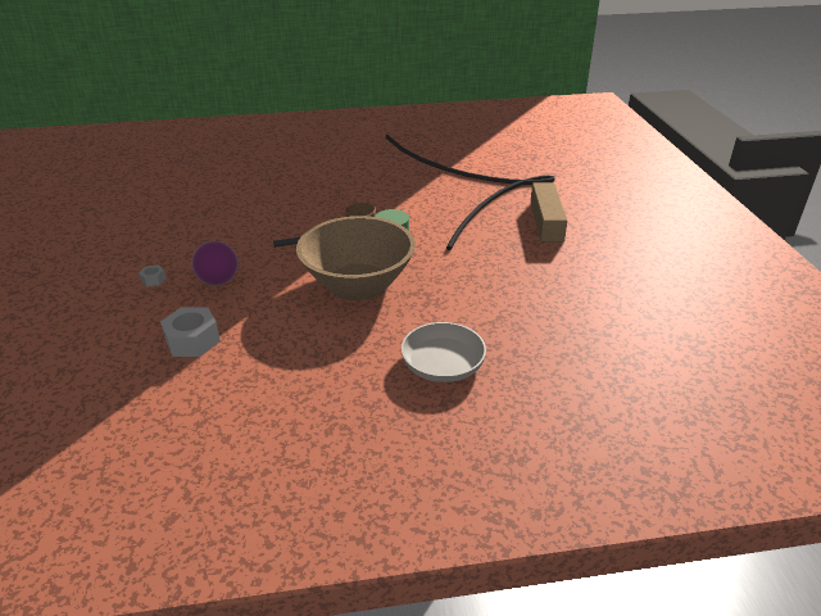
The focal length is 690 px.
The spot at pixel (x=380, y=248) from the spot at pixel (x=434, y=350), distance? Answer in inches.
5.5
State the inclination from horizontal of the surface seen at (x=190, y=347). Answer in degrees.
90
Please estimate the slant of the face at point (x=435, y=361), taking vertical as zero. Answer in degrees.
90
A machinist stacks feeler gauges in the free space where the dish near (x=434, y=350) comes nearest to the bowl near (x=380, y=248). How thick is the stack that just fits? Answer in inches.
2.1
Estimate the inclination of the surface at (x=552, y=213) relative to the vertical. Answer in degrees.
89
